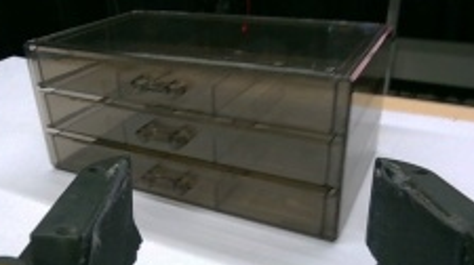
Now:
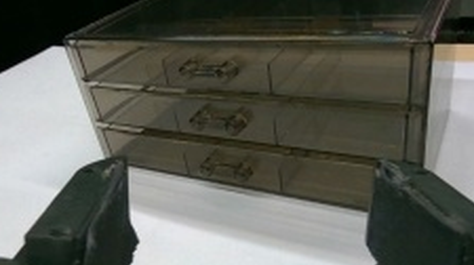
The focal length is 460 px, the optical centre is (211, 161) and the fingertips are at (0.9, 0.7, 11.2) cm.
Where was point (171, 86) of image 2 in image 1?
[122, 99]
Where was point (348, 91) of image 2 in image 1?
[281, 117]
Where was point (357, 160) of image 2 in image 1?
[286, 183]
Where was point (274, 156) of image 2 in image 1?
[213, 173]
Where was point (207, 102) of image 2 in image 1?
[155, 116]
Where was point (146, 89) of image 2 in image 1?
[98, 100]
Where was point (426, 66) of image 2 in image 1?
[347, 100]
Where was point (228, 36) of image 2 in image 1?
[179, 57]
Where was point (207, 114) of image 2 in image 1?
[153, 128]
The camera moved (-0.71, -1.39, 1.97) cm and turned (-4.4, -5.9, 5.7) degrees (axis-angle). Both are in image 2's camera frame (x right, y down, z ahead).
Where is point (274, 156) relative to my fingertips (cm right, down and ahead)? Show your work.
Match in image 1: (213, 173)
Lens distortion: small
With the camera's turn undone = (213, 173) rotated by (4.4, 5.9, -5.7) degrees = (260, 135)
Disparity in y = 135 − 156 = -21 px
Pixels from centre = 135 − 161 = -26 px
Depth = (focal length × move down − pixels from centre × move ahead) ÷ disparity = (460 × (-1.39) − (-26) × 1.97) ÷ (-21) = (-639.4 − (-51.22)) ÷ (-21) = -588.18 ÷ (-21) = 28.0 cm
Right of the camera = (x − centre x) × depth ÷ focal length = (274 − 211) × 28.0 ÷ 460 = 3.8 cm
Down from the camera = (y − centre y) × depth ÷ focal length = (156 − 161) × 28.0 ÷ 460 = -0.3 cm
Offset = (right, down, depth) − fingertips = (3.8, -0.3, 28.0) − (0.9, 0.7, 11.2) = (2.9, -1.0, 16.8) cm
Between the fingers? no
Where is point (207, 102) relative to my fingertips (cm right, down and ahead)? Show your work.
Match in image 1: (155, 116)
Lens distortion: small
With the camera's turn undone = (155, 116) rotated by (4.4, 5.9, -5.7) degrees = (196, 84)
Disparity in y = 84 − 102 = -18 px
Pixels from centre = 84 − 161 = -77 px
Depth = (focal length × move down − pixels from centre × move ahead) ÷ disparity = (460 × (-1.39) − (-77) × 1.97) ÷ (-18) = (-639.4 − (-151.69)) ÷ (-18) = -487.71 ÷ (-18) = 27.1 cm
Right of the camera = (x − centre x) × depth ÷ focal length = (207 − 211) × 27.1 ÷ 460 = -0.2 cm
Down from the camera = (y − centre y) × depth ÷ focal length = (102 − 161) × 27.1 ÷ 460 = -3.5 cm
Offset = (right, down, depth) − fingertips = (-0.2, -3.5, 27.1) − (0.9, 0.7, 11.2) = (-1.1, -4.2, 15.9) cm
Between the fingers? no
